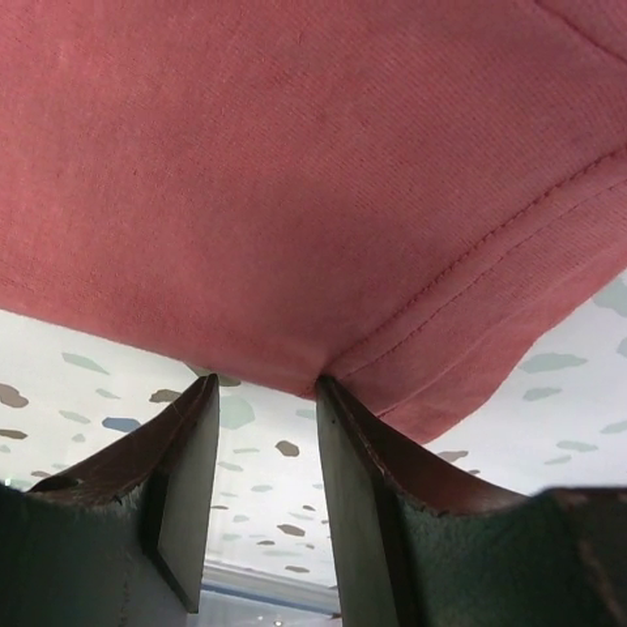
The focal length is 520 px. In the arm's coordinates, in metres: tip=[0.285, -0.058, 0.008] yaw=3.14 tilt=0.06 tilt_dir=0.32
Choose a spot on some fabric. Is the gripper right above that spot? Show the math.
Fabric: at (370, 192)
Going straight down, the gripper lands at: (267, 378)
Error right in the image ≈ 0.021 m
Error up in the image ≈ 0.067 m
Image right, in the arm's axes = (cos(yaw), sin(yaw)) = (cos(3.14), sin(3.14)) = (-1.000, 0.002)
Image up, in the arm's axes = (-sin(yaw), cos(yaw)) = (-0.002, -1.000)
Move = error right × image right + error up × image up = 0.021 × (-1.000, 0.002) + 0.067 × (-0.002, -1.000) = (-0.021, -0.067) m
New position = tip + move = (0.285, -0.058) + (-0.021, -0.067) = (0.264, -0.125) m
Length of the move = √((-0.021)² + (-0.067)²) = 0.070 m
Lined up (within 0.02 m)? 0.070 ≥ 0.02, so no
